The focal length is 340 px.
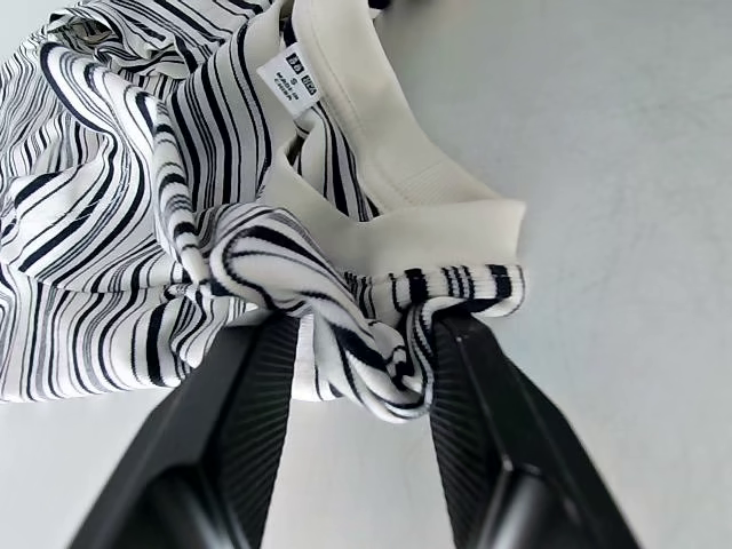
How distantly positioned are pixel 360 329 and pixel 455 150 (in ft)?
0.32

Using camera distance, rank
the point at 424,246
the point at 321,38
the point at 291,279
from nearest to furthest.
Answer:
1. the point at 291,279
2. the point at 424,246
3. the point at 321,38

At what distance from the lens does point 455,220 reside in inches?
4.07

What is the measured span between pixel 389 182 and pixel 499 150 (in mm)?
44

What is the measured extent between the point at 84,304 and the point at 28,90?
0.17m

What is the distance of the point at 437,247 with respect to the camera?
100 millimetres

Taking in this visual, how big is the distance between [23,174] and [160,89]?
10.9 centimetres

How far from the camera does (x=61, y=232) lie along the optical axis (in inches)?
6.42

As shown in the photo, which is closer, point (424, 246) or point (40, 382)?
point (424, 246)

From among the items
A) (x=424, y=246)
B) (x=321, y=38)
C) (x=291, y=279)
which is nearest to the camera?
(x=291, y=279)

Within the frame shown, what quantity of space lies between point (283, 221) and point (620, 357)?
0.329ft

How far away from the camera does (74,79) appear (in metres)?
0.16

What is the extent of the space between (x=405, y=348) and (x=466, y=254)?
0.117ft

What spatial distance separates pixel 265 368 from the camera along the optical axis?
71 millimetres

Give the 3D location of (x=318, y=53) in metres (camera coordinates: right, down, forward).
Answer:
(-0.020, -0.094, 0.136)

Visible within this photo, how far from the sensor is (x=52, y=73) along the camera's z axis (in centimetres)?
16.3

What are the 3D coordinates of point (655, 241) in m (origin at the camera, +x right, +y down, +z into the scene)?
(0.085, -0.015, 0.103)

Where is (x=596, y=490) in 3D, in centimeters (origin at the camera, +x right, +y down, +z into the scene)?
(3.5, 3.0, 5.3)

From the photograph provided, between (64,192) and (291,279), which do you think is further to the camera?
(64,192)

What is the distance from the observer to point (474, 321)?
0.241 feet

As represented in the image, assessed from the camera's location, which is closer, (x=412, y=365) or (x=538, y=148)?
(x=412, y=365)

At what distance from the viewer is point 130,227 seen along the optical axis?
0.515 ft

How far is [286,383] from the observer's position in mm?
78
